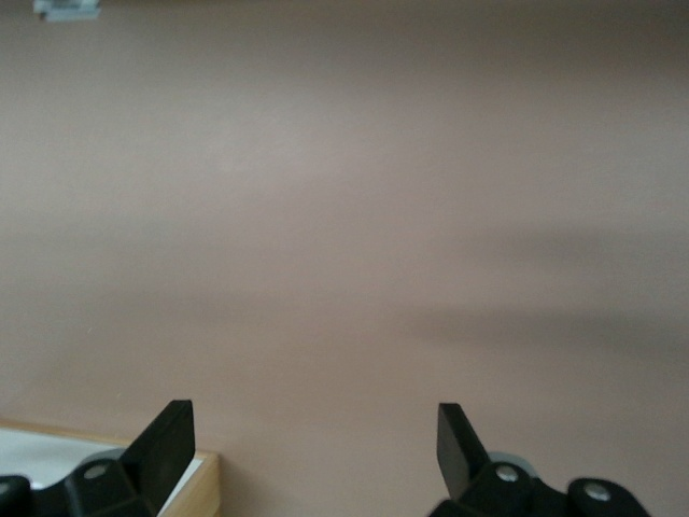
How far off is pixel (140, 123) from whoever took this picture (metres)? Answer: about 0.47 m
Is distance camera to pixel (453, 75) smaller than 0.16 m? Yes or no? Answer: no
